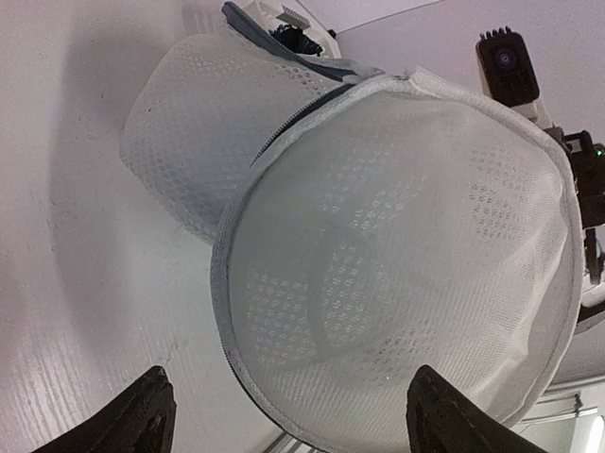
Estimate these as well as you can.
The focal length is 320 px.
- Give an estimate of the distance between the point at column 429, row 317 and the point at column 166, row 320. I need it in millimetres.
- 183 mm
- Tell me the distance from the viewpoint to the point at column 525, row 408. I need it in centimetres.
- 10.8 cm
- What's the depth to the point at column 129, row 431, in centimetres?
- 6.3 cm
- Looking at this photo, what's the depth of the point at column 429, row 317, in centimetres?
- 10.1 cm
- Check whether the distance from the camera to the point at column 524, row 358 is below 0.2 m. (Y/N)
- Y
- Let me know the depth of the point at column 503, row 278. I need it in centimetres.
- 10.1 cm
